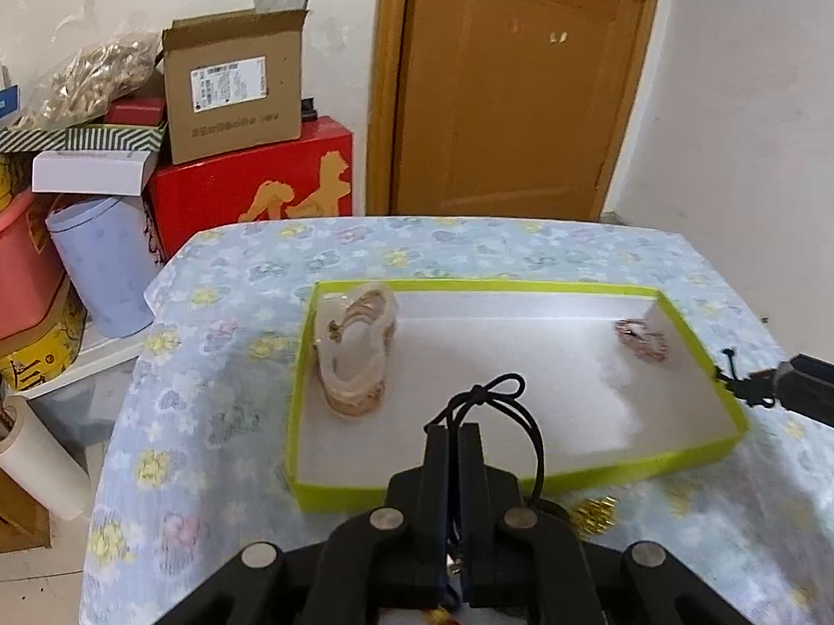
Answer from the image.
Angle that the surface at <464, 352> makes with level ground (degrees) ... 0°
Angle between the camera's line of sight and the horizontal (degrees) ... 40°
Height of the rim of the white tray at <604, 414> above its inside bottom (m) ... 0.03 meters
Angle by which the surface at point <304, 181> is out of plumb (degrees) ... 1°
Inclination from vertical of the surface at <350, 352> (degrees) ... 85°
